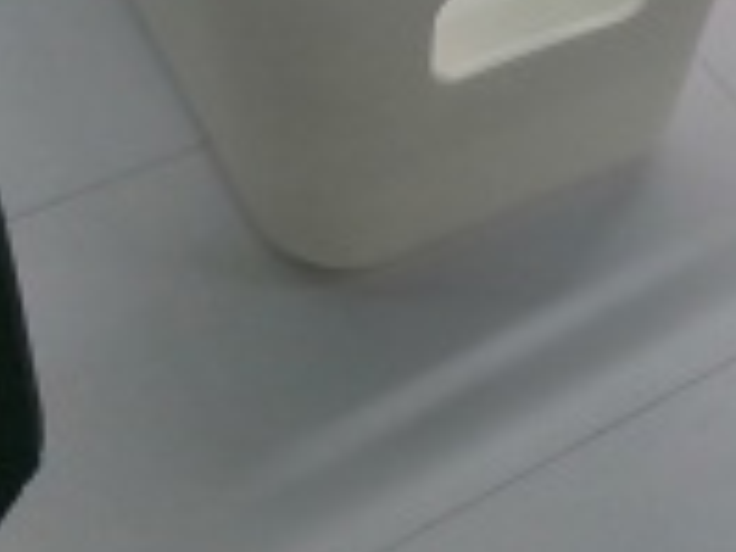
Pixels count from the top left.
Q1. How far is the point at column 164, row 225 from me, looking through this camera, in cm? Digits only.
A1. 23.9

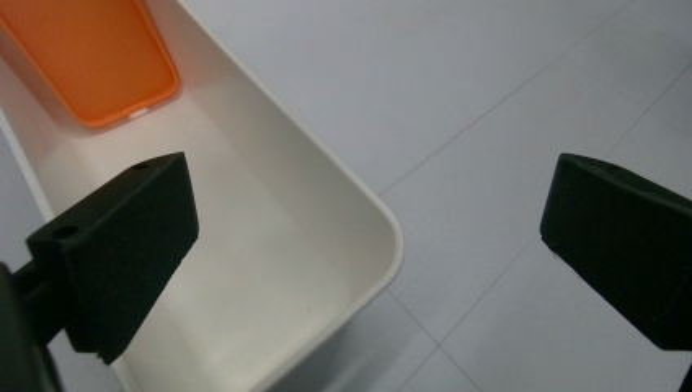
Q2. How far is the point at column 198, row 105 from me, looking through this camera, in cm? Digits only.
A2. 26.2

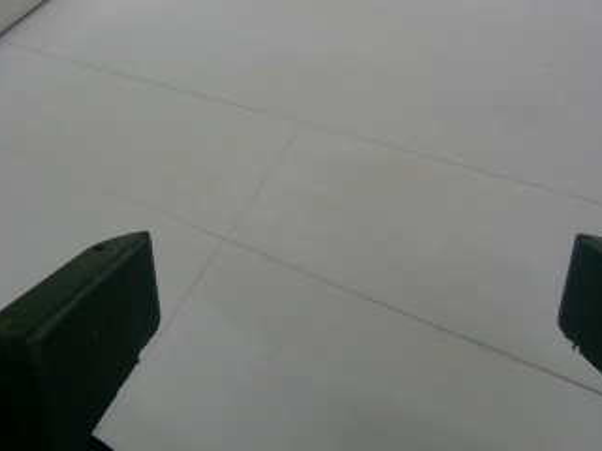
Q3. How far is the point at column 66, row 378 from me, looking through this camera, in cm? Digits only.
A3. 6.4

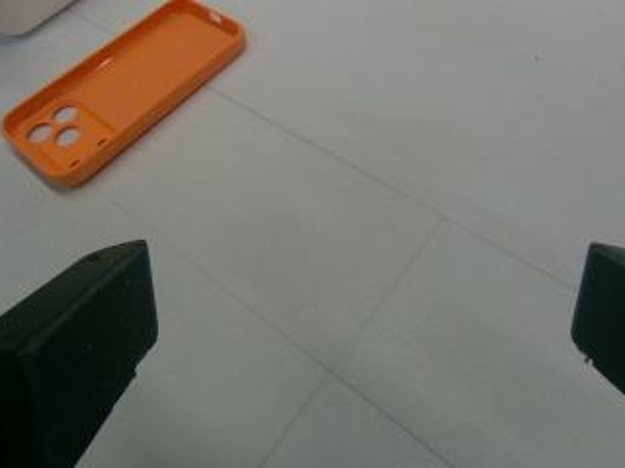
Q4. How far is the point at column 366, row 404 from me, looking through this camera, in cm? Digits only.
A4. 17.6

